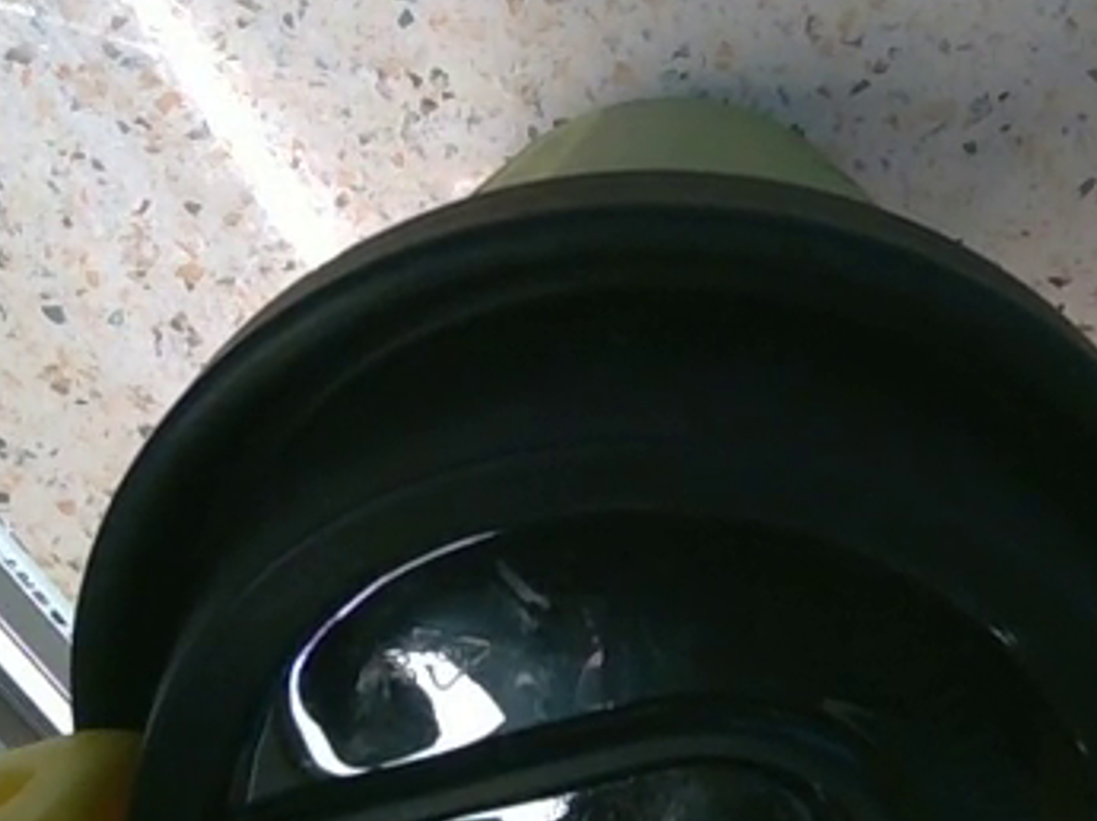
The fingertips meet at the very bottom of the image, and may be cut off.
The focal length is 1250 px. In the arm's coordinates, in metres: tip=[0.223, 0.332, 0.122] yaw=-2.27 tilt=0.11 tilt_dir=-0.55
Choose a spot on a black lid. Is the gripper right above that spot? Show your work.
Black lid: pixel (634, 603)
Spot straight below the gripper: (656, 790)
Error right in the picture ≈ -0.002 m
Error up in the picture ≈ 0.021 m
Picture right, in the arm's axes = (cos(yaw), sin(yaw)) = (cos(-2.27), sin(-2.27)) = (-0.644, -0.765)
Picture up, in the arm's axes = (-sin(yaw), cos(yaw)) = (0.765, -0.644)
Move = error right × picture right + error up × picture up = -0.002 × (-0.644, -0.765) + 0.021 × (0.765, -0.644) = (0.017, -0.012) m
New position = tip + move = (0.223, 0.332) + (0.017, -0.012) = (0.240, 0.320) m
Length of the move = √(0.017² + (-0.012)²) = 0.021 m
Lined up (within 0.02 m)? 0.021 ≥ 0.02, so no
